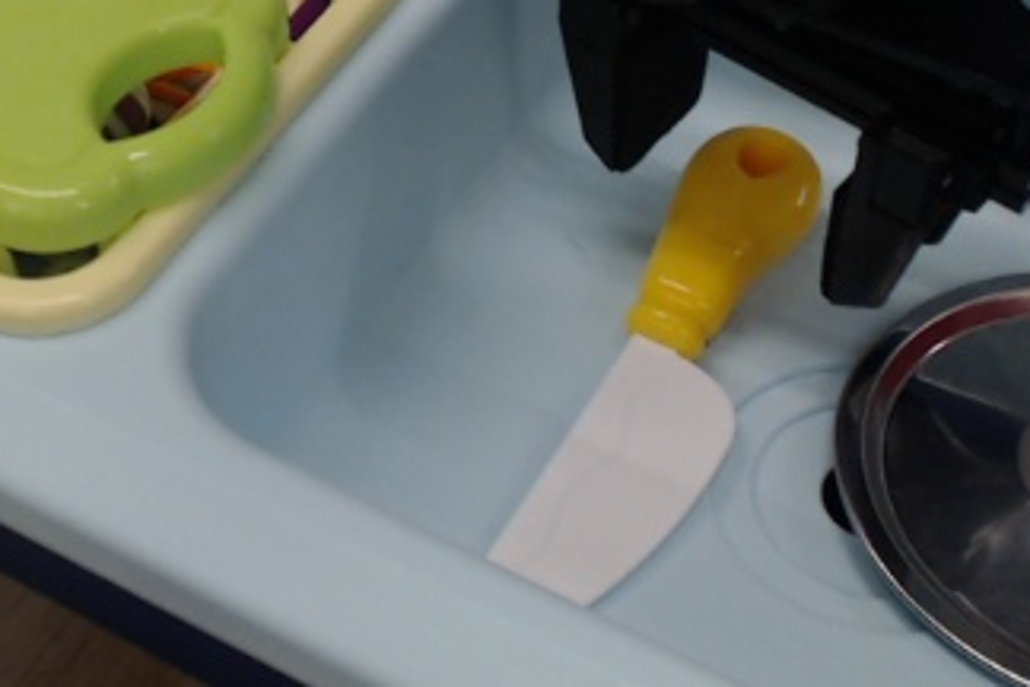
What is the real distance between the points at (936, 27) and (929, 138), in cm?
1.8
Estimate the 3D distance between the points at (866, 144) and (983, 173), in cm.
2.0
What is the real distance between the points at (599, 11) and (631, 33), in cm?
0.9
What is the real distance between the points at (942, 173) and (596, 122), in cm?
7.7
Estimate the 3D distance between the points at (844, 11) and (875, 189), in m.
0.032
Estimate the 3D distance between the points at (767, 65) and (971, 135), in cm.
3.9
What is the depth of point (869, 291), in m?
0.344
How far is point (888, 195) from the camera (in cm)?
32.2
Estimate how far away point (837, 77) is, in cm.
32.8
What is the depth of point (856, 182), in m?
0.326
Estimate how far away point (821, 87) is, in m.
0.332
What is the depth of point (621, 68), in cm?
35.6
